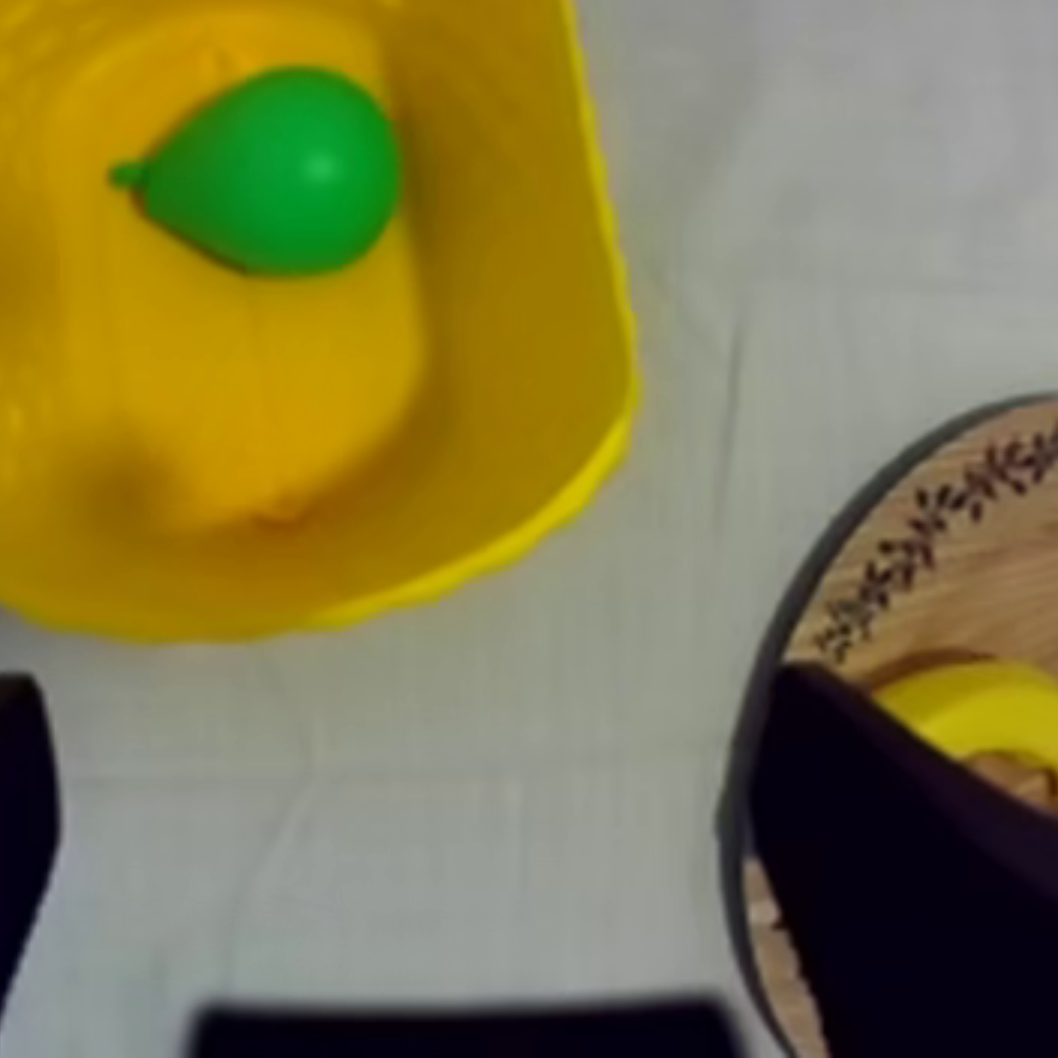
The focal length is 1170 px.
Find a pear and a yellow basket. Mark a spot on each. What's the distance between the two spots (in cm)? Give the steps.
Pear: pixel (275, 169), depth ≈ 33.8 cm
Yellow basket: pixel (569, 380), depth ≈ 31.9 cm
Offset in the image plane ≈ 10.7 cm
Depth offset = 33.8 - 31.9 = 1.9 cm
Distance = √(offset in the image plane² + depth offset²) = √(10.7² + 1.9²) = 10.9 cm
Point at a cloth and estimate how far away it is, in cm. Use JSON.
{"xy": [945, 199], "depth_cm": 43.5}
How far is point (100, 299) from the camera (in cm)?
38.8
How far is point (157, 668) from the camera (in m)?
0.40
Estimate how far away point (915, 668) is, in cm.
41.0
